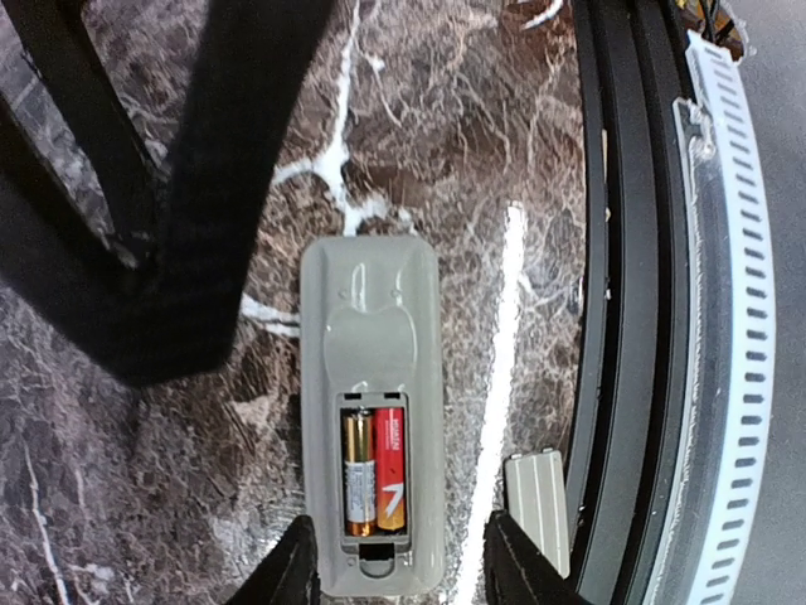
Operator: Passing an item from the spot of the perforated white strip to the spot of the battery at (391, 454), which image direction does it move: right or left?
(a) right
(b) left
Robot: (b) left
Operator: If a plate must go to the left of both the perforated white strip and the battery at (391, 454) in the image, which one must it go beside, the perforated white strip or the battery at (391, 454)?
(a) the perforated white strip
(b) the battery
Robot: (b) the battery
Operator: Turn the image upside down: which of the battery at (391, 454) or the perforated white strip would now appear higher?
(a) the battery
(b) the perforated white strip
Robot: (a) the battery
